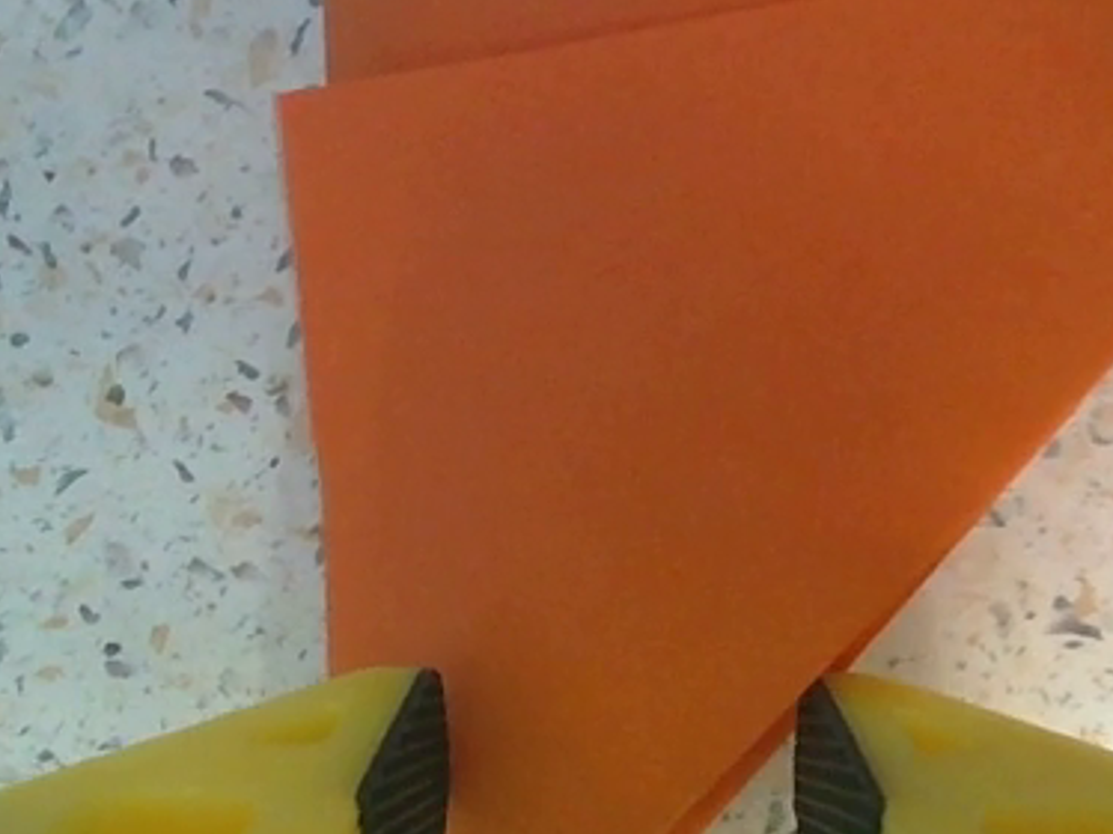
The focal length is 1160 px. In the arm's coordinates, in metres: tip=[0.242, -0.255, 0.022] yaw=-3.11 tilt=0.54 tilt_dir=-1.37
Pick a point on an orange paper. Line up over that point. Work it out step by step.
Orange paper: at (751, 335)
Spot straight below the gripper: (639, 671)
Offset right in the image ~ 0.011 m
Offset up in the image ~ 0.033 m
Image right, in the arm's axes = (cos(yaw), sin(yaw)) = (cos(-3.11), sin(-3.11)) = (-1.000, -0.032)
Image up, in the arm's axes = (-sin(yaw), cos(yaw)) = (0.032, -1.000)
Move = offset right * image right + offset up * image up = 0.011 * (-1.000, -0.032) + 0.033 * (0.032, -1.000) = (-0.010, -0.033) m
Goal = tip + move = (0.242, -0.255) + (-0.010, -0.033) = (0.232, -0.288) m
Length of the move = sqrt((-0.010)**2 + (-0.033)**2) = 0.034 m
Lined up before moving (within 0.02 m)? 0.034 >= 0.02, so no
